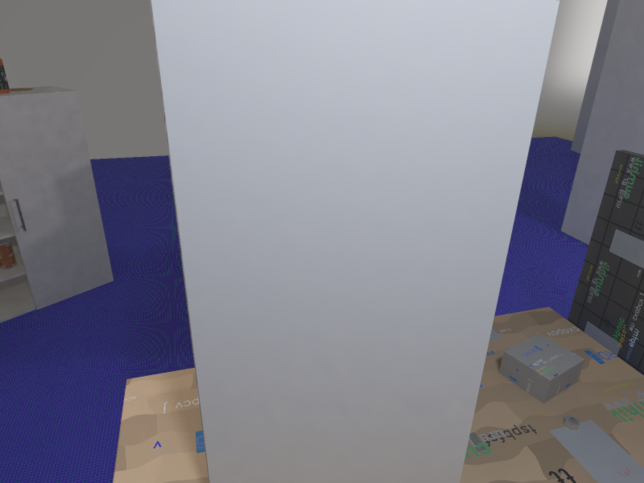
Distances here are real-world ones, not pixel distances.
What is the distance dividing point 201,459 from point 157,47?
54.3cm

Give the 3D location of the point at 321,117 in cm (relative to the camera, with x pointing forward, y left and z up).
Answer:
(36.2, 0.0, 9.9)

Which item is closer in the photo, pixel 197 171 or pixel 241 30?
pixel 241 30

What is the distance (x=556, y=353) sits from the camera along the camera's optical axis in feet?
2.577

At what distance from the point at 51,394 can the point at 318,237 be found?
5.326 ft

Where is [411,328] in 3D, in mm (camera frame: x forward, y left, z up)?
(453, -90, -87)

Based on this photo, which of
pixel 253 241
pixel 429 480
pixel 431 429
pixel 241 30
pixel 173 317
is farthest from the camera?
pixel 173 317

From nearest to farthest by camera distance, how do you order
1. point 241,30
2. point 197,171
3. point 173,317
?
point 241,30
point 197,171
point 173,317

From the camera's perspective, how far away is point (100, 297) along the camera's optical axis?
2.194m

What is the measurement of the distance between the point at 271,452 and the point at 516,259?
2.460 metres

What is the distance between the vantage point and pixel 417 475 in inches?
21.31

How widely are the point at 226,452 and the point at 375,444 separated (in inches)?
6.64

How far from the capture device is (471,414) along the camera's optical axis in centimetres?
50.5

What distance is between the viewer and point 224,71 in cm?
34.4

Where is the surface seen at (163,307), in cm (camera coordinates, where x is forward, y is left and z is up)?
(212.6, 74.7, -30.8)

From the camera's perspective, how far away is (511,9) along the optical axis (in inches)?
13.29

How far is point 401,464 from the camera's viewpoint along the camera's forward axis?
53.2 centimetres

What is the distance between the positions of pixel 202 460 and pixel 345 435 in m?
0.248

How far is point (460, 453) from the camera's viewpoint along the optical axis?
530mm

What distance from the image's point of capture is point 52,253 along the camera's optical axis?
6.774ft

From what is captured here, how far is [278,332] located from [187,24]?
0.279 meters

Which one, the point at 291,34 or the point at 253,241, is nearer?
the point at 291,34

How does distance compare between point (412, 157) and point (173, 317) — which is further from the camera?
point (173, 317)
